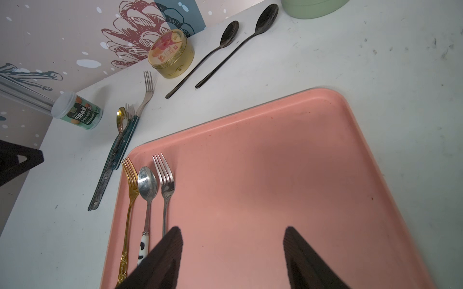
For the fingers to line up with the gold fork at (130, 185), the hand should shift 18.3 centimeters left.
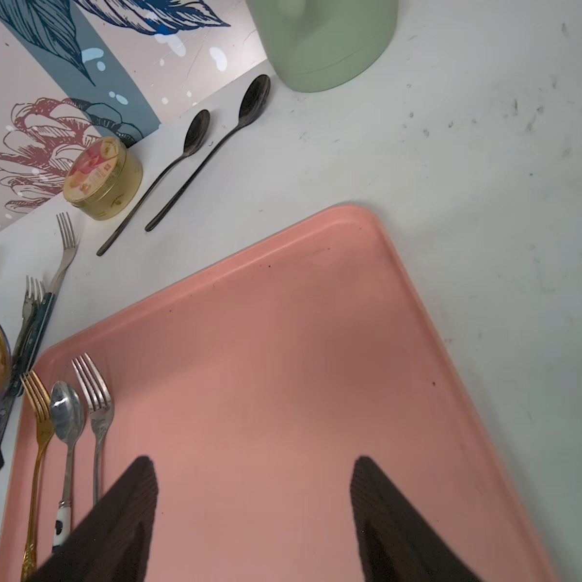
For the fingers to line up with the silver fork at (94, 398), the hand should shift 14.7 centimeters left.
